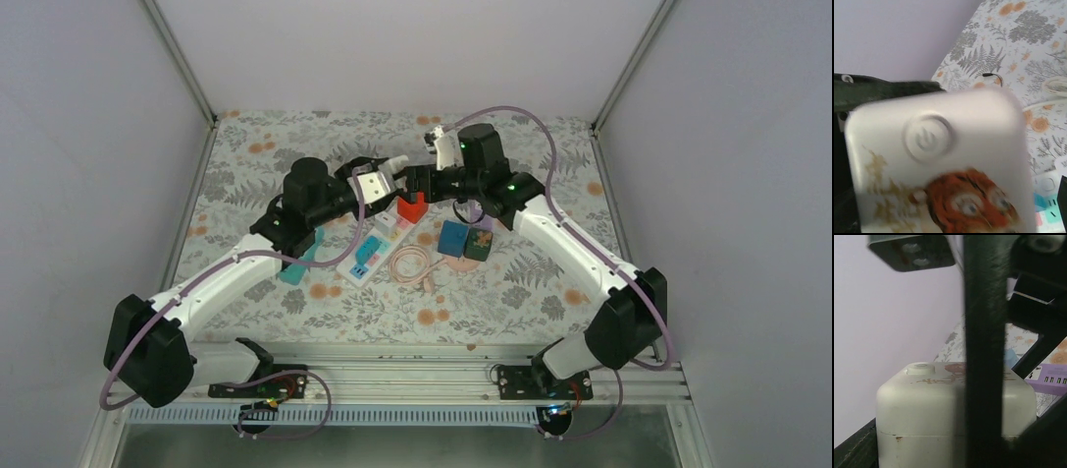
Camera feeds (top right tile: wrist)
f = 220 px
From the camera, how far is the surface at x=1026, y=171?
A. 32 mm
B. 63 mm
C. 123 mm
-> B
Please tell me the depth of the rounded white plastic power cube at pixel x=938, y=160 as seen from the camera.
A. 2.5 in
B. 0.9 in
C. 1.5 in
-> A
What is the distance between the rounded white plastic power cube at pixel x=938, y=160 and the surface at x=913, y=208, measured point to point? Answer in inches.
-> 0.7 in
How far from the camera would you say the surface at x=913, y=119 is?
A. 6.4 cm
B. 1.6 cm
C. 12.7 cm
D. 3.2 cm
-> A
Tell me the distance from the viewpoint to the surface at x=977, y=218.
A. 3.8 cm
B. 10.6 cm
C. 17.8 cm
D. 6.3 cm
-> D
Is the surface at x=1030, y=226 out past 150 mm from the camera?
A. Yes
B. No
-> B
